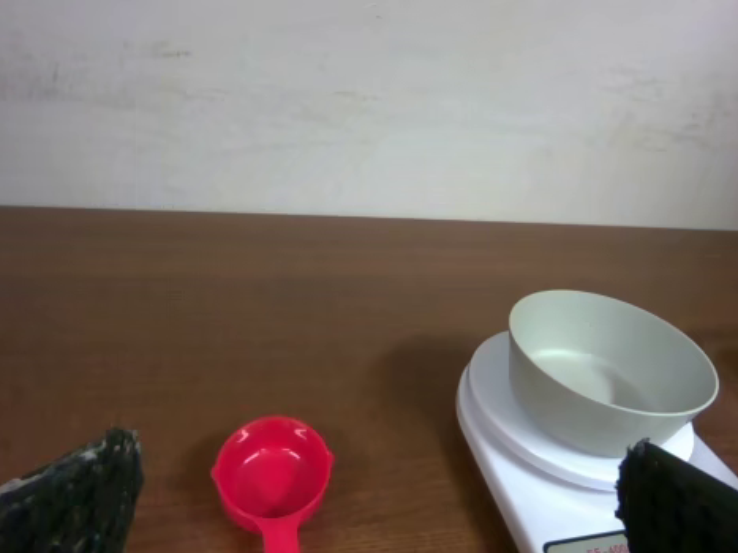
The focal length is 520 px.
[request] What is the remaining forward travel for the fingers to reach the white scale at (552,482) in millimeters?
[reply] The approach depth from the fingertips to the white scale is about 136mm.
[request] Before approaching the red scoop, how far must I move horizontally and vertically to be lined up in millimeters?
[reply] Lining up the fingers on the red scoop means moving them 64mm to the left and 139mm down.
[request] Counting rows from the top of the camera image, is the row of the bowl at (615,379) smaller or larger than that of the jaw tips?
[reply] The row number is smaller for the bowl at (615,379).
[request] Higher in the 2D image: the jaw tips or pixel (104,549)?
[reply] The jaw tips are higher in the 2D image.
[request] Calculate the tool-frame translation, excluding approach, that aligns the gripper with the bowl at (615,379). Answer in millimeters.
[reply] In the end effector's frame, pointing the fingers straight at the bowl at (615,379) calls for a shift of 150mm to the right and 135mm down.
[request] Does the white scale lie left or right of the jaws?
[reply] With respect to the fingers, the white scale is located on the right.
